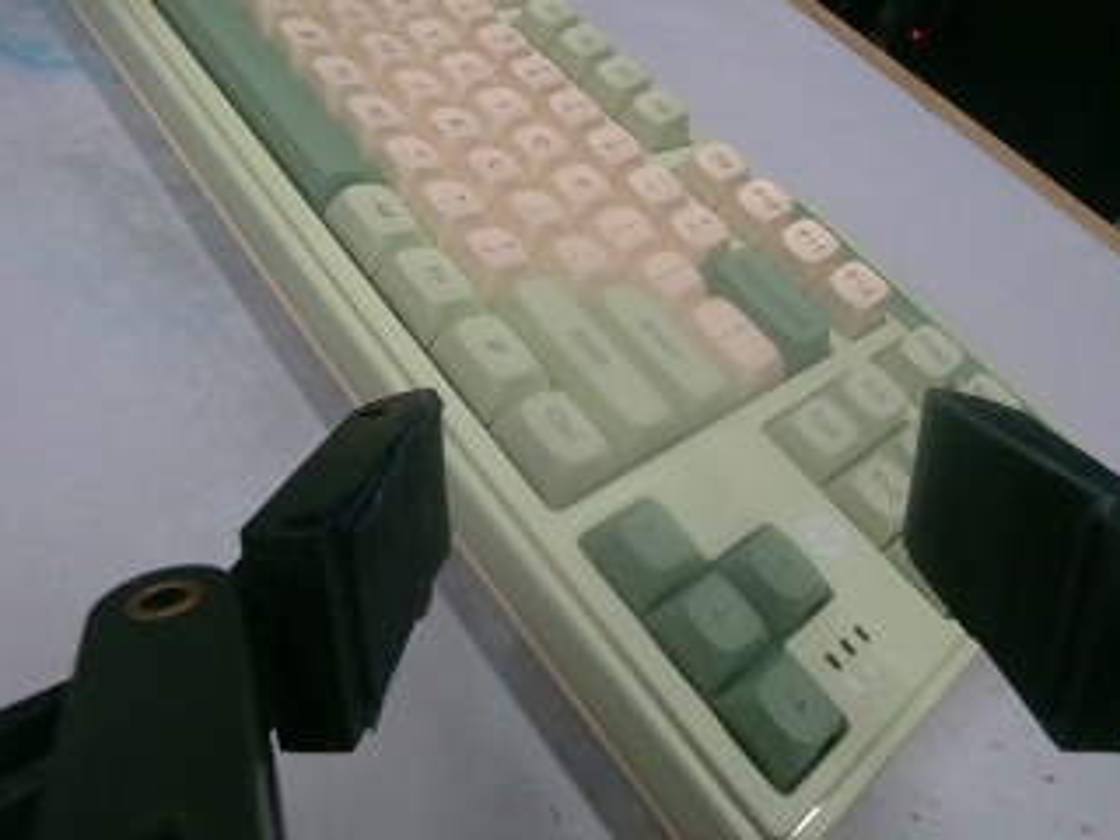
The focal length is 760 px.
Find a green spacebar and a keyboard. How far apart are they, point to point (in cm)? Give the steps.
Green spacebar: at (316, 155), depth ≈ 18.2 cm
Keyboard: at (533, 253), depth ≈ 19.0 cm
Offset across the image ≈ 5.6 cm
Depth offset = 19.0 - 18.2 = 0.8 cm
Total distance = √(offset across the image² + depth offset²) = √(5.6² + 0.8²) = 5.7 cm
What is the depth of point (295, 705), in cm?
7.0
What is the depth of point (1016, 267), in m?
0.341
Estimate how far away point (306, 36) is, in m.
0.212
